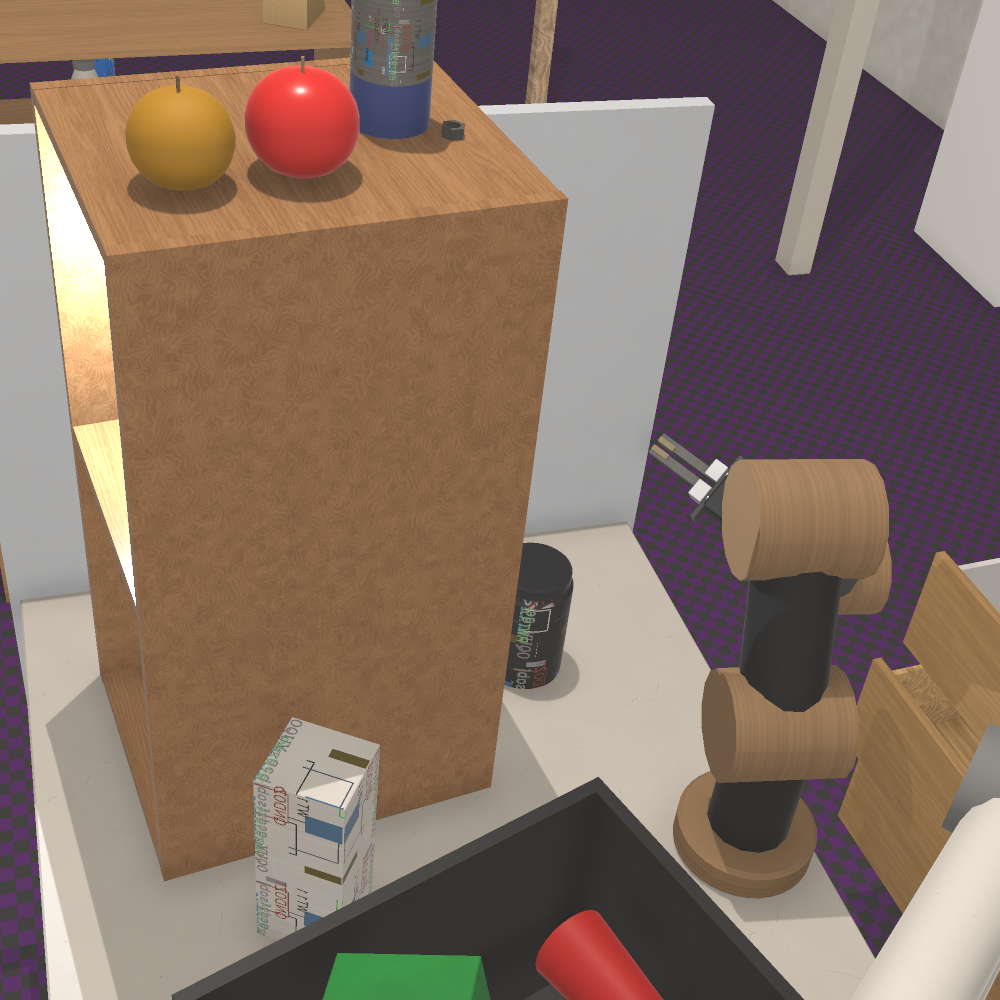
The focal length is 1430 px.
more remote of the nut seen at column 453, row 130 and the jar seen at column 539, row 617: jar
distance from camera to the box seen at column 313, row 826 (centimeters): 111
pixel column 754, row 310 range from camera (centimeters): 340
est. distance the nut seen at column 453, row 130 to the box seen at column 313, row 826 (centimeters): 54
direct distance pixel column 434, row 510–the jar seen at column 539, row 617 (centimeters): 33
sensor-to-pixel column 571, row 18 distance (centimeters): 483
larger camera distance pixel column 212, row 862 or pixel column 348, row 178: pixel column 212, row 862
